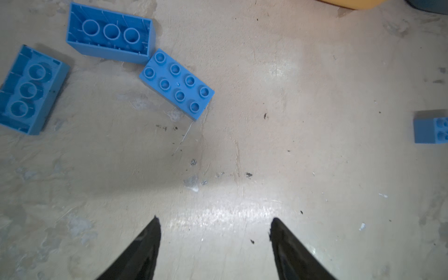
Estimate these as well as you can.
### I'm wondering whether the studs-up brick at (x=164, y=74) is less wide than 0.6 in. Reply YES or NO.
NO.

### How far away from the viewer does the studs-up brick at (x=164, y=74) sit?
5.7 in.

